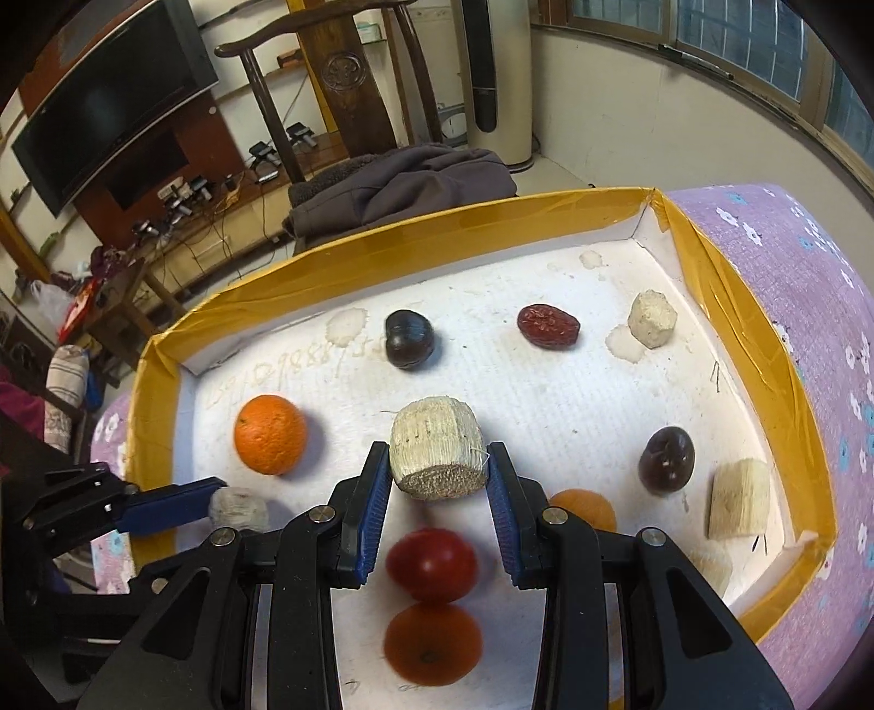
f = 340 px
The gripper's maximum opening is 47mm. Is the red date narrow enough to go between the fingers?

Yes

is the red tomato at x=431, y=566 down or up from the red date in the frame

Down

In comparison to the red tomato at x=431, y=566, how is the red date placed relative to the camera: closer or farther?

Farther

